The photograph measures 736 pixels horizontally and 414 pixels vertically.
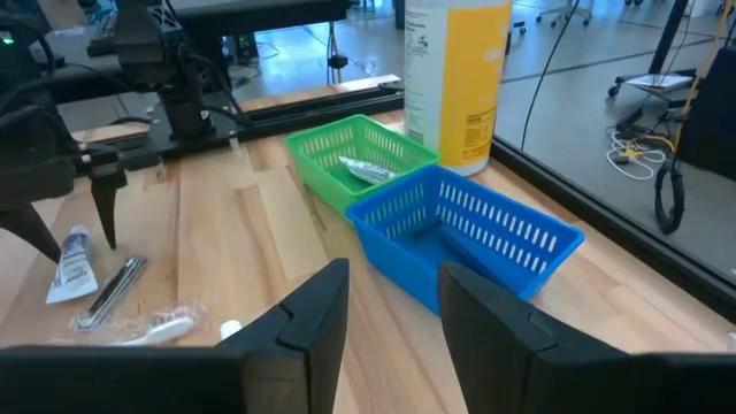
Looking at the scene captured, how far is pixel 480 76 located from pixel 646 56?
4043 mm

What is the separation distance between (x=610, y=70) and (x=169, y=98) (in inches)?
144.58

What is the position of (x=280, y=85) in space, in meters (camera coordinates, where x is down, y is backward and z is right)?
(-1.006, -3.036, -0.690)

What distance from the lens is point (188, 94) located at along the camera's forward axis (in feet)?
1.656

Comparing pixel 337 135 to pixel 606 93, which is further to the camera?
pixel 606 93

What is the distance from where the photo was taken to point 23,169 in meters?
0.263

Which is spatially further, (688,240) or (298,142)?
(688,240)

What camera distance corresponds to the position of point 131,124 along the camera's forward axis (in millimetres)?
629

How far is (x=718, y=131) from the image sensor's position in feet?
5.588

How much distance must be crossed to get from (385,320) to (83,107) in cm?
80.4

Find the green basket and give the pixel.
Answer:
(352, 155)

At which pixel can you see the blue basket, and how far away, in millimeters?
[466, 242], 353 millimeters

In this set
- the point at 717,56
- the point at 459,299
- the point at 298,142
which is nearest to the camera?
the point at 459,299

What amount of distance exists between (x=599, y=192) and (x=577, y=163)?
28.0 centimetres

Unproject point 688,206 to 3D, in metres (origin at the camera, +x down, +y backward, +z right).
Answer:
(-0.013, -1.625, 1.423)

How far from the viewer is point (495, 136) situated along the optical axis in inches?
19.19

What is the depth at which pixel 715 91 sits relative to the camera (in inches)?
65.62

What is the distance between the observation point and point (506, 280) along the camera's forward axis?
31.1cm

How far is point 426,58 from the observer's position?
1.231ft
